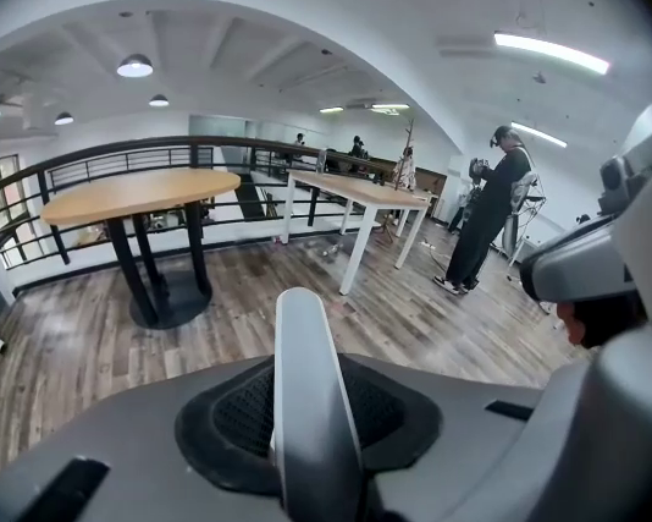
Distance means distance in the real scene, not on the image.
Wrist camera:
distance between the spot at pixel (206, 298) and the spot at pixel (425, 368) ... 143 cm
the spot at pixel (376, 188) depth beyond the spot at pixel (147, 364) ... 90 cm
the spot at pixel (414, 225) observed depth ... 180 cm
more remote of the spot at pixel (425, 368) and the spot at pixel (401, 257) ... the spot at pixel (401, 257)
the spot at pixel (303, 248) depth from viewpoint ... 189 cm
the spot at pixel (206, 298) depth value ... 102 cm
